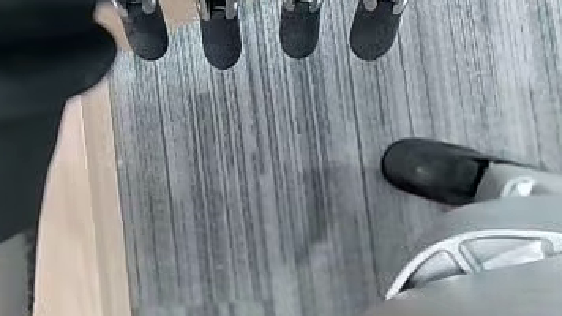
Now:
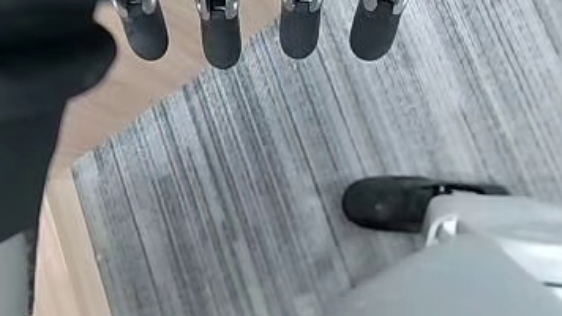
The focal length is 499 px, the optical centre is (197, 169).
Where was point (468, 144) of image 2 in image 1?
[527, 124]
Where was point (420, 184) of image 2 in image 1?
[470, 155]
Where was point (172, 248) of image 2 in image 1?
[196, 170]
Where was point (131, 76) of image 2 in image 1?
out of view
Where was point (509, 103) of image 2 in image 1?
out of view
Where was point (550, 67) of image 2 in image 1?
out of view
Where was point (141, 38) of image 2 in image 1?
on the gripper
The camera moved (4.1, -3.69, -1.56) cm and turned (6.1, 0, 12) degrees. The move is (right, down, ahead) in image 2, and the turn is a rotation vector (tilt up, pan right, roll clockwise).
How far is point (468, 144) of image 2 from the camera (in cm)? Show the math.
Same point in image 1: (527, 124)
Lens distortion: small
Corrected for the turn = (527, 124) rotated by (-6.1, 0, -12) degrees = (512, 110)
Shift in x = 512 - 468 = 44 px
Pixels from centre = 512 - 197 = 315 px
Depth = (focal length * move right - pixels from centre * move ahead) / shift = (499 * 4.1 - 315 * (-1.56)) / 44 = (2045.9 - (-491.4)) / 44 = 2537.3 / 44 = 57.7 cm
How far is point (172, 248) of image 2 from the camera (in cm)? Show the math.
Same point in image 1: (196, 170)
Lens distortion: small
Corrected for the turn = (196, 170) rotated by (-6.1, 0, -12) degrees = (202, 223)
Shift in x = 202 - 172 = 30 px
Pixels from centre = 202 - 197 = 5 px
Depth = (focal length * move right - pixels from centre * move ahead) / shift = (499 * 4.1 - 5 * (-1.56)) / 30 = (2045.9 - (-7.8)) / 30 = 2053.7 / 30 = 68.5 cm
